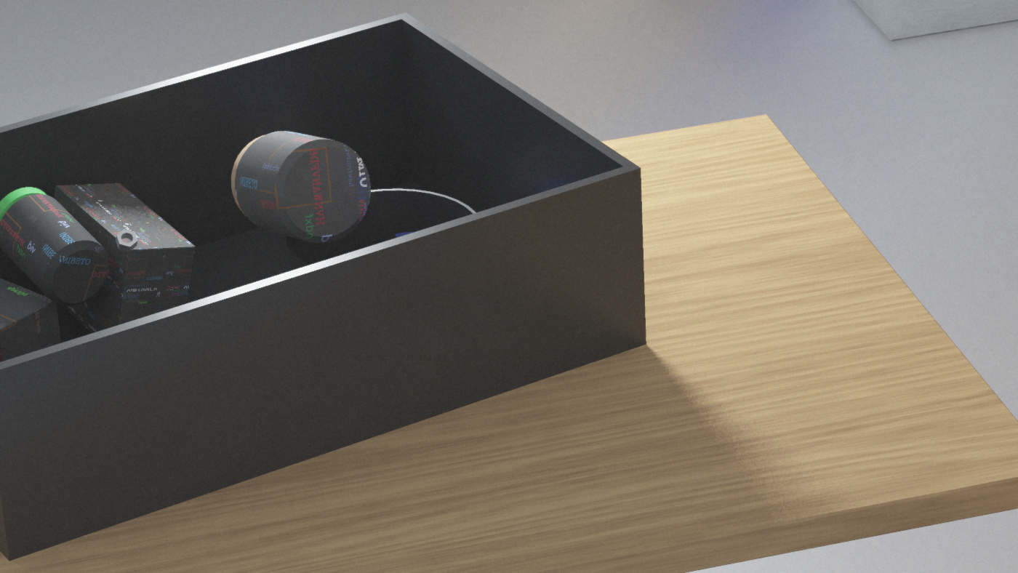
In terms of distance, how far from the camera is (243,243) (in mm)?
3294

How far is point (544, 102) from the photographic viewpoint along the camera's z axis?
5.013m

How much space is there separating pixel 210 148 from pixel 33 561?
0.554 meters

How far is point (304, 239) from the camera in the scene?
9.875 feet

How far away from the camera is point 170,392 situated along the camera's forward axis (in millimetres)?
2855

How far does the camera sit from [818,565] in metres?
3.939

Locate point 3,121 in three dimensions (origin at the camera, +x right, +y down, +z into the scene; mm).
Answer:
(-710, -232, 5041)

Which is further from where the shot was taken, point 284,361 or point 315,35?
point 315,35

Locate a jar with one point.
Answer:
[51, 247]

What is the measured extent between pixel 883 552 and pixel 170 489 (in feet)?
4.174

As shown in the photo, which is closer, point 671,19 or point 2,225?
point 2,225

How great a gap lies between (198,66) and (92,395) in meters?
2.393

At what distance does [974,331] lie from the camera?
4.385 m

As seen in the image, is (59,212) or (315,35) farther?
(315,35)

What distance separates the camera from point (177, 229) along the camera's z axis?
3.273 meters

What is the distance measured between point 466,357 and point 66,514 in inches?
14.58

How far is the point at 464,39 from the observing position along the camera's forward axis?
5.214m

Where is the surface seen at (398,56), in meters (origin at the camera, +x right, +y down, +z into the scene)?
(-0.103, -0.213, 3.326)
